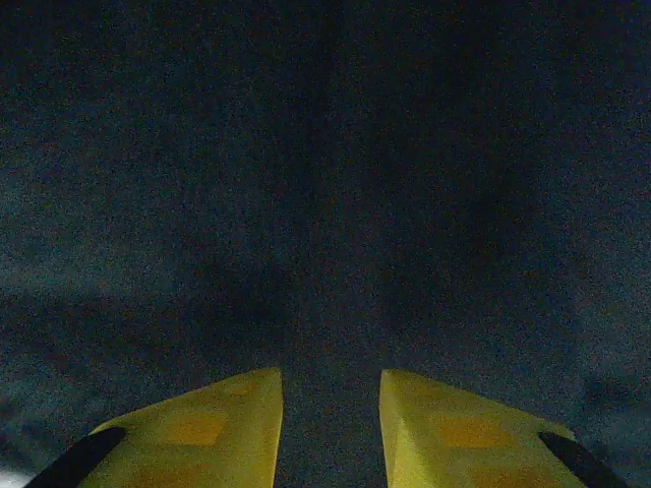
What's the straight distance from the spot at pixel column 20, row 317 over to the spot at pixel column 321, row 168, in centimeters? 8.4
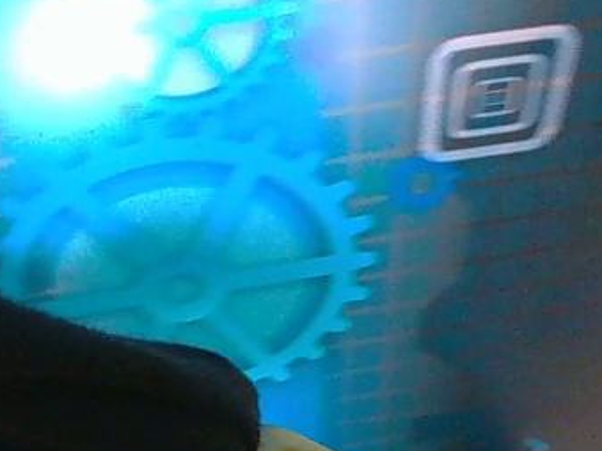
What's the straight distance from the spot at pixel column 533, row 80 over to the spot at pixel column 398, row 52, in centimeters? 9.5
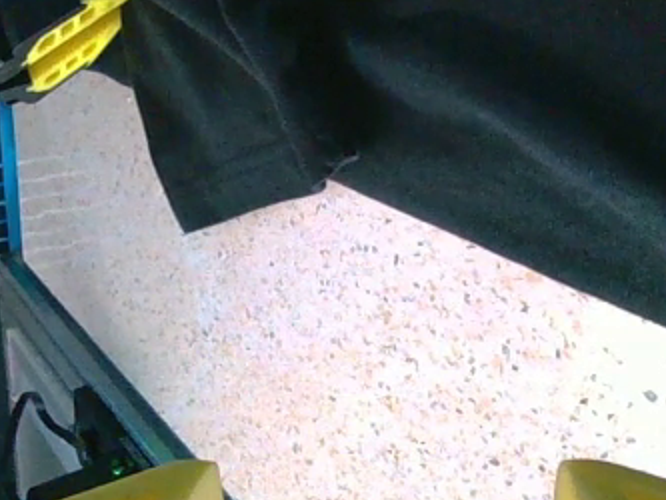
What's the straight distance from the spot at pixel column 45, row 81 over to the spot at pixel column 173, row 255, in centimeters? 11.4
